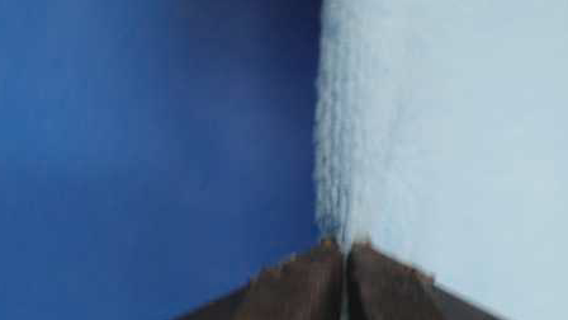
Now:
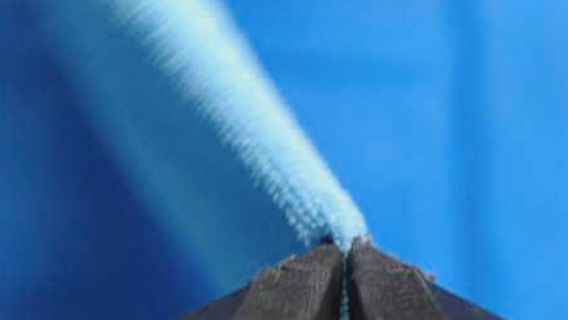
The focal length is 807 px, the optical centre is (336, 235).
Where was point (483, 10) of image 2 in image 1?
out of view
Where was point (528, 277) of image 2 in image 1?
out of view
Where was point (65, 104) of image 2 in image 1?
out of view
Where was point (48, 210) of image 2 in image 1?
out of view
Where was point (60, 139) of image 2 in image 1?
out of view
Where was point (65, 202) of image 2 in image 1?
out of view
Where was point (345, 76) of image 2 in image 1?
out of view
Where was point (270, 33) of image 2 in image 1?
out of view
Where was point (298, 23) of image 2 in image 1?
out of view
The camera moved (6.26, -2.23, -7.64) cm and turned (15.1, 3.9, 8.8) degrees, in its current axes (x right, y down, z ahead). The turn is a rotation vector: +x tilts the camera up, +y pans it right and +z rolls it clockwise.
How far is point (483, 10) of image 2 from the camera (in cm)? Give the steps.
In image 1: out of view, so can't triangulate
Depth by eye: about 36.9 cm
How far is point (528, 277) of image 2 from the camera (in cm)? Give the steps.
In image 1: out of view, so can't triangulate
Depth by eye: about 32.6 cm
